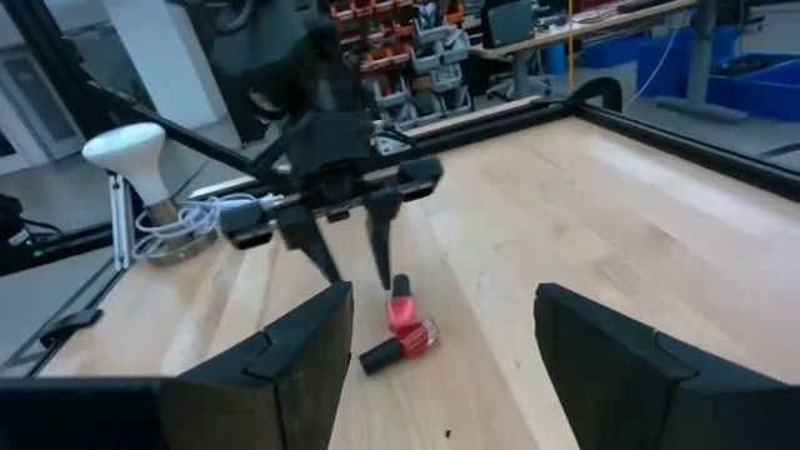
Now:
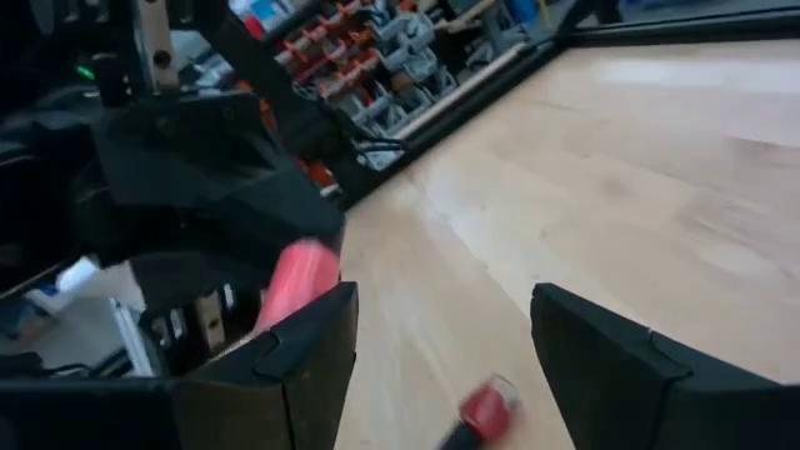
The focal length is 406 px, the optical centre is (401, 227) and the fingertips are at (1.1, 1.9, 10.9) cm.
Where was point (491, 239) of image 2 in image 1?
[458, 238]
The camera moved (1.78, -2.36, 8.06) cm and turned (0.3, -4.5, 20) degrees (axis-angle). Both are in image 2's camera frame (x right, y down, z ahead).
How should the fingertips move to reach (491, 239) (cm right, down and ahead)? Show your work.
In image 1: (458, 238)
Lens distortion: small
Corrected for the turn = (458, 238) rotated by (-0.3, 4.5, -20) degrees = (491, 214)
Shift in y = 214 - 239 = -25 px
Pixels from centre = 214 - 227 = -13 px
Depth = (focal length · move down - pixels from centre · move ahead) / shift = (406 · (-2.36) - (-13) · 8.06) / (-25) = (-958.16 - (-104.78)) / (-25) = -853.38 / (-25) = 34.1 cm
Right of the camera = (x - centre x) · depth / focal length = (491 - 401) · 34.1 / 406 = 7.6 cm
Down from the camera = (y - centre y) · depth / focal length = (239 - 227) · 34.1 / 406 = 1.0 cm
From the fingertips = (right, down, depth) - fingertips = (7.6, 1.0, 34.1) - (1.1, 1.9, 10.9) = (6.5, -0.9, 23.2) cm
Between the fingers? no
